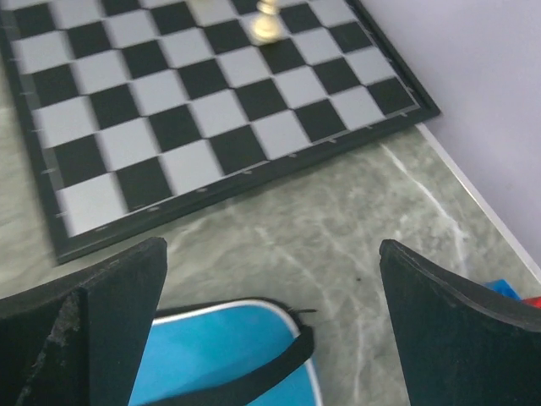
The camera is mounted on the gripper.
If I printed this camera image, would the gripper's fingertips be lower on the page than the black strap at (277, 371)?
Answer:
No.
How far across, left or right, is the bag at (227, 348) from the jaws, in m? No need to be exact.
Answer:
Maybe 0.03 metres left.
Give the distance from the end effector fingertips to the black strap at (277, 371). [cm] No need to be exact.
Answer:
My estimate: 9 centimetres.
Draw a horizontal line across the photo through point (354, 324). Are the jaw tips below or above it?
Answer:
In the photo, the jaw tips are above point (354, 324).
